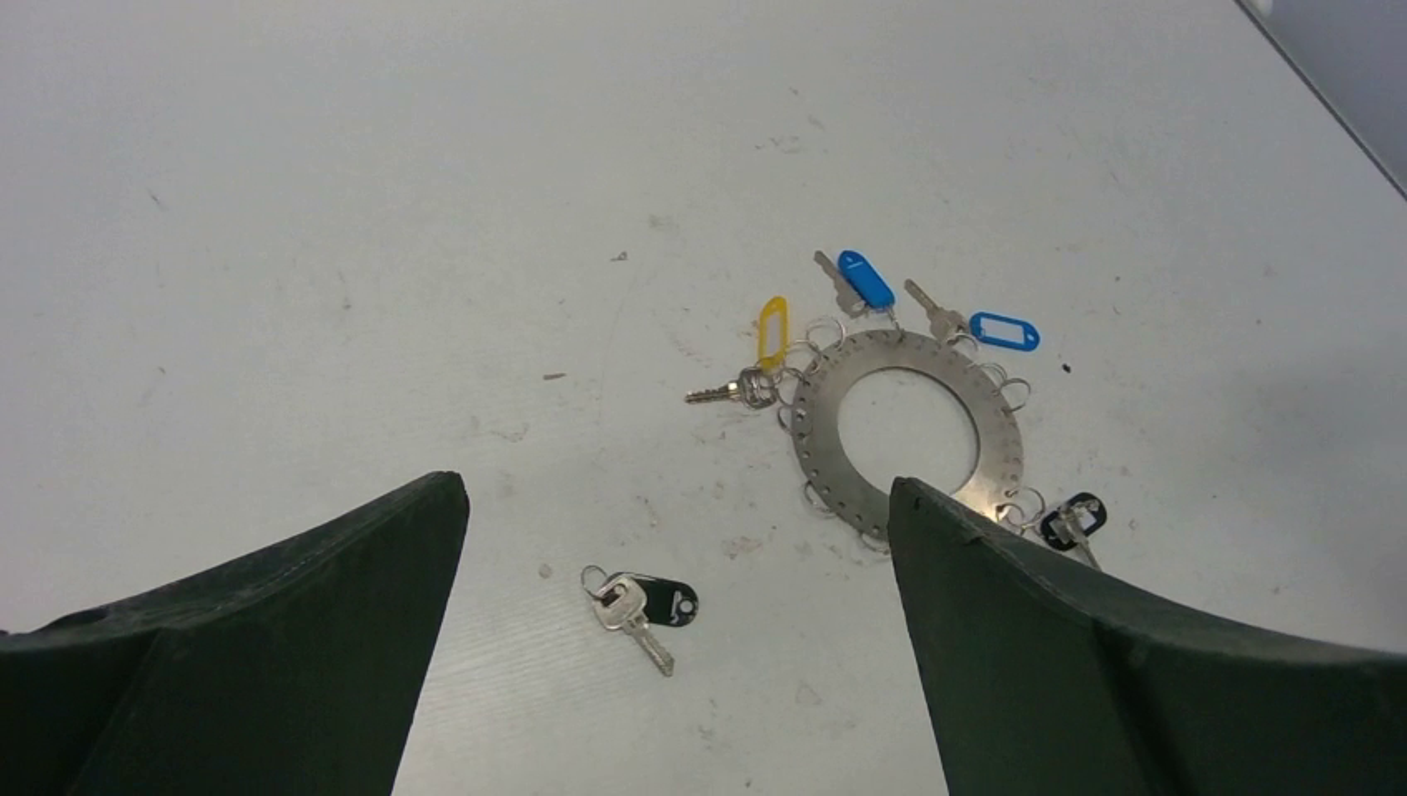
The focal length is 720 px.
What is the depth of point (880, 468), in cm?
41.3
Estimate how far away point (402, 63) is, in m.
0.495
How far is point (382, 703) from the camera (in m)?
0.111
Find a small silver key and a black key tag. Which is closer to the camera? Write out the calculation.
Small silver key: pixel (851, 305), depth ≈ 46.0 cm
Black key tag: pixel (671, 597), depth ≈ 36.2 cm
Depths: 36.2 < 46.0
Closer: black key tag
